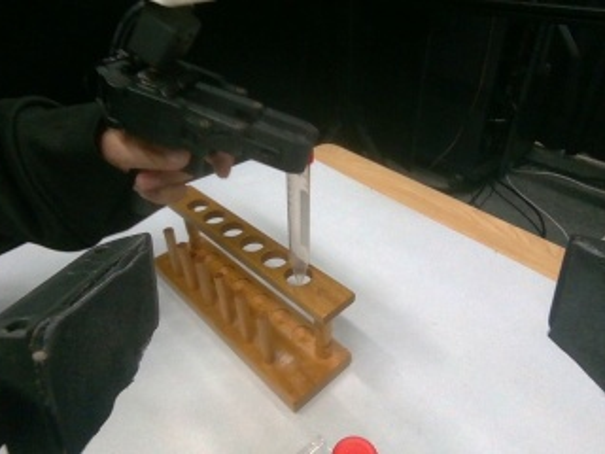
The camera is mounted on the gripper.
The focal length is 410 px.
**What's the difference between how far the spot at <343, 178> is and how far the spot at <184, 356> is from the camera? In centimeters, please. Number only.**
26.3

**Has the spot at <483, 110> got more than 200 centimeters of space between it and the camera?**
no

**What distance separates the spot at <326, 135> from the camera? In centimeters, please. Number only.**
176.4

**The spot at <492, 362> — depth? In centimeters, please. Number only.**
35.9

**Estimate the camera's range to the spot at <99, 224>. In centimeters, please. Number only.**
31.5

